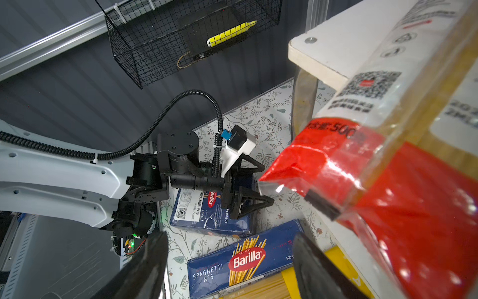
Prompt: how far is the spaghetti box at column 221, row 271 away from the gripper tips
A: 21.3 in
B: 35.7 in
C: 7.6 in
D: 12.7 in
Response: D

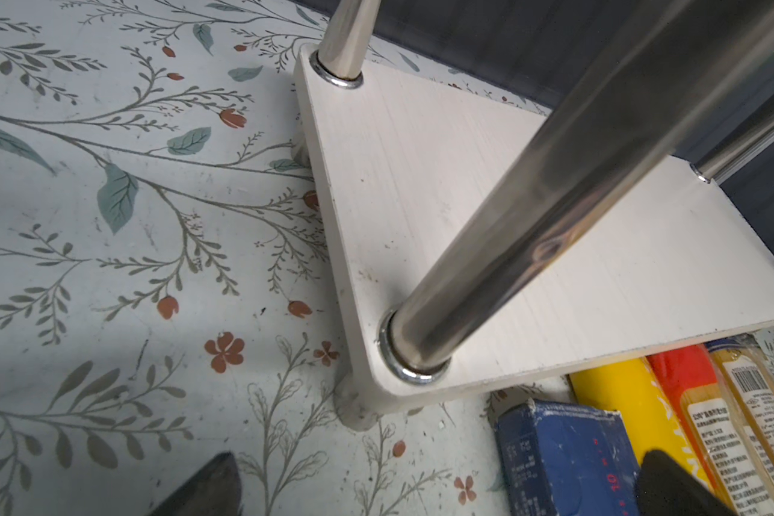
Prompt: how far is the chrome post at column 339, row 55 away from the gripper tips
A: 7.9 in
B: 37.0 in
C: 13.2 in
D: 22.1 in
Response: A

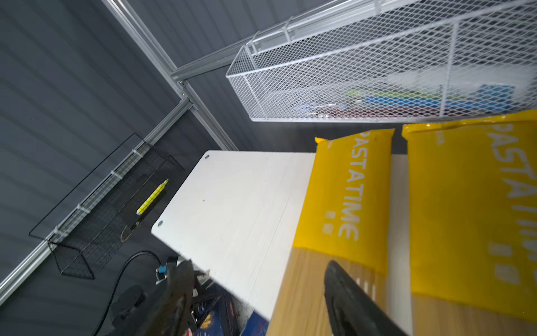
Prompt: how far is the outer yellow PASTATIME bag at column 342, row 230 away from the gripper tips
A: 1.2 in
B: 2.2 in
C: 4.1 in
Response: C

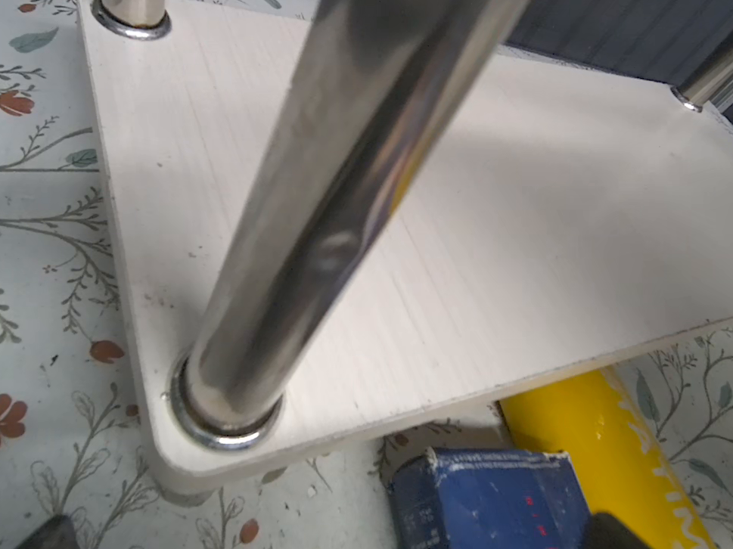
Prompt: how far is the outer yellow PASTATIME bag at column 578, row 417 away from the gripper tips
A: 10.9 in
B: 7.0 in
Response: B

